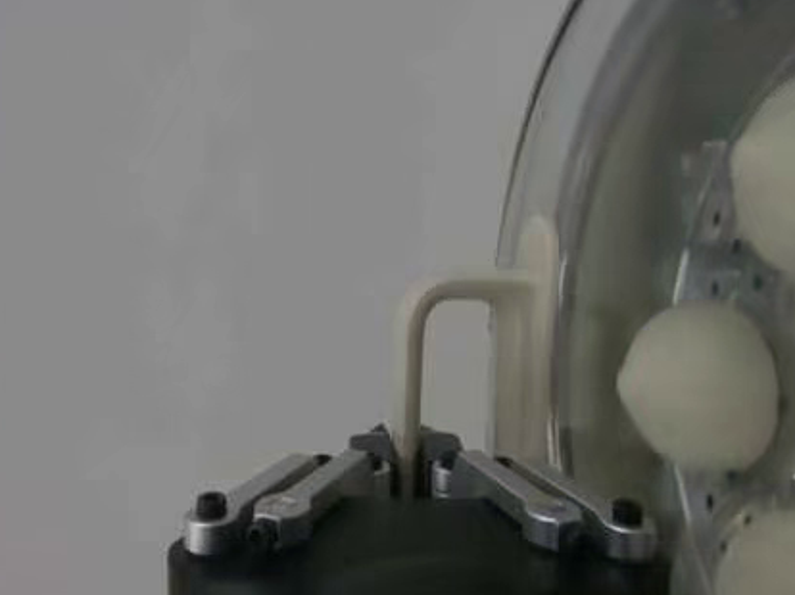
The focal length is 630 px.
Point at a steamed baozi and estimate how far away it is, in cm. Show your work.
Pixel: (698, 386)
Endpoints: (657, 314), (750, 463)
Size in pixels = √((750 − 657)² + (463 − 314)²) = 176 px
Real size ≈ 7.3 cm
Depth = focal length × real size / size in pixels = 630 × 7.3 / 176 = 26.1 cm
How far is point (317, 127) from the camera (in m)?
0.509
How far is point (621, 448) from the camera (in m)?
0.312
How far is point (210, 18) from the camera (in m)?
0.495
